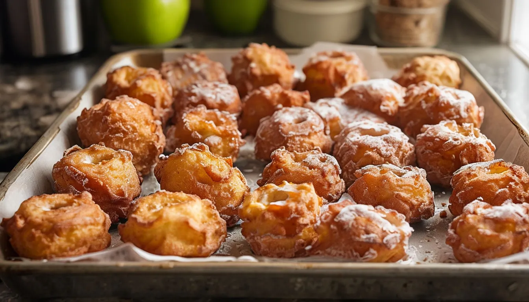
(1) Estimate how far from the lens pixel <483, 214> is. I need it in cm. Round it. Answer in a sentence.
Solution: Its depth is about 53cm.
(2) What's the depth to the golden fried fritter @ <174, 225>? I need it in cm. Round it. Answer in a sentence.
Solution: It's 52cm away.
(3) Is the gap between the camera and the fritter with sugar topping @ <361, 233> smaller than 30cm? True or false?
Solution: False.
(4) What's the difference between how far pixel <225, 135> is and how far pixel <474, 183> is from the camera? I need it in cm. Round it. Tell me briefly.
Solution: Estimated 9cm.
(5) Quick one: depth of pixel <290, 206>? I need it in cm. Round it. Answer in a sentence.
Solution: It's roughly 53cm from the lens.
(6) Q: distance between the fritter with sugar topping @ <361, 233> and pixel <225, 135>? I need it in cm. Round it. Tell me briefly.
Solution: Roughly 19cm.
